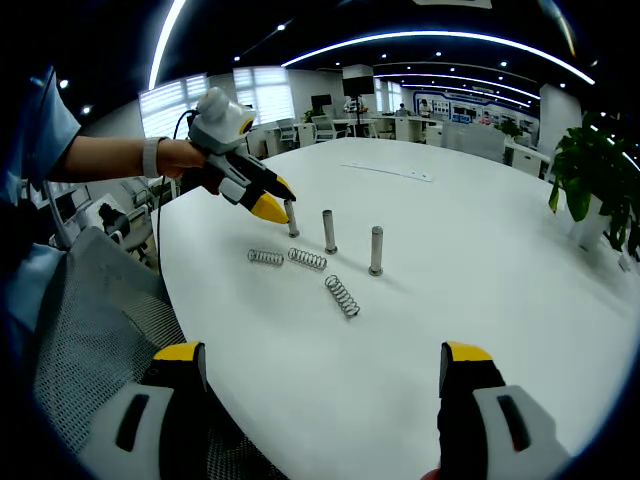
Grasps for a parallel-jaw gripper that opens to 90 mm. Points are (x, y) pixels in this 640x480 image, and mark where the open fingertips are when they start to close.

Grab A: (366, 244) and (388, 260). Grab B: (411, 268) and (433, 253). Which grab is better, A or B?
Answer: A

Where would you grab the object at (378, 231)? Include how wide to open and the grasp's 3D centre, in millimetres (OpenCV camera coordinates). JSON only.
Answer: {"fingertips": [[352, 250], [400, 255]], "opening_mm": 53, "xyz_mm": [58, 6, 229]}

